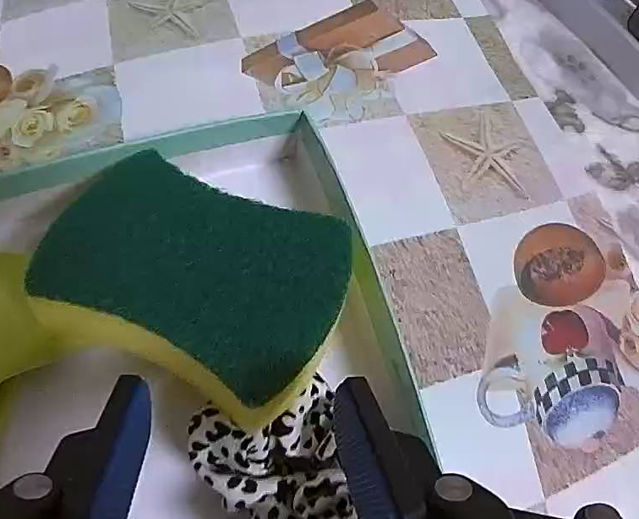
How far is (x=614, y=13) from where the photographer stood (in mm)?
270

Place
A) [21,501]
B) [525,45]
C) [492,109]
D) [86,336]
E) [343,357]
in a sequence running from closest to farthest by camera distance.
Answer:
[21,501] < [86,336] < [343,357] < [492,109] < [525,45]

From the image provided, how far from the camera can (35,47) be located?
23.4 cm

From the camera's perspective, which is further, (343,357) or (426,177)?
(426,177)

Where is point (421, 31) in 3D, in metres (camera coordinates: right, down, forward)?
(0.060, -0.126, 0.267)

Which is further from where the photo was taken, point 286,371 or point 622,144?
point 622,144

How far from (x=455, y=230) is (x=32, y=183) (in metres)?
0.178

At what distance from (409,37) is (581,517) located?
0.824 ft

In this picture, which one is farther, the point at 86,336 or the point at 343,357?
the point at 343,357

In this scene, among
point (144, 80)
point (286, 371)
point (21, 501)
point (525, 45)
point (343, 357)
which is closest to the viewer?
point (21, 501)

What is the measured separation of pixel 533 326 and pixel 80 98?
9.19 inches

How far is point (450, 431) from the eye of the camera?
0.621 feet

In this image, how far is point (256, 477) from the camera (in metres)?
0.151

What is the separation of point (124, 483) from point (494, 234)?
0.187m

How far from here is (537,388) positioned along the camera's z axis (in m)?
0.200

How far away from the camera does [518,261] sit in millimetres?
221

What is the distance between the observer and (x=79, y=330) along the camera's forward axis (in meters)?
0.155

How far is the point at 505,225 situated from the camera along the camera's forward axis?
8.97 inches

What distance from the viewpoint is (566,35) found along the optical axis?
0.955 feet

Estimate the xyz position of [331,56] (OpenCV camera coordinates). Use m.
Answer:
(0.009, -0.103, 0.251)

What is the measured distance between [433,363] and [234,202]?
0.324ft

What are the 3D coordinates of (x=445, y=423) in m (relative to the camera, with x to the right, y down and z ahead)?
(0.050, 0.063, 0.190)

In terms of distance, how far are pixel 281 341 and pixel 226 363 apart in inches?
0.64
